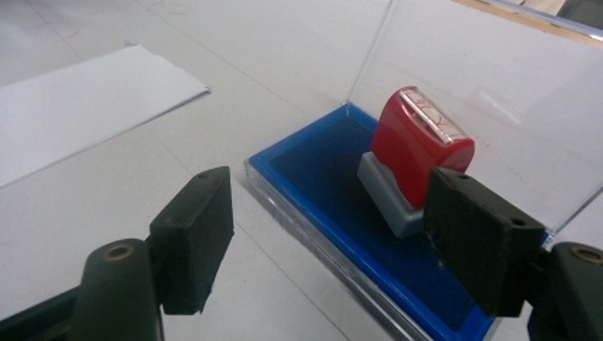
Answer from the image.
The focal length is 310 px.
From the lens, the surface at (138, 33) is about 30 cm away.
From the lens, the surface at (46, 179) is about 18 cm away.
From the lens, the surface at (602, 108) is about 20 cm away.
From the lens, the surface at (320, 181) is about 17 cm away.
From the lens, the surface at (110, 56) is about 27 cm away.
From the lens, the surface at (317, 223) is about 15 cm away.
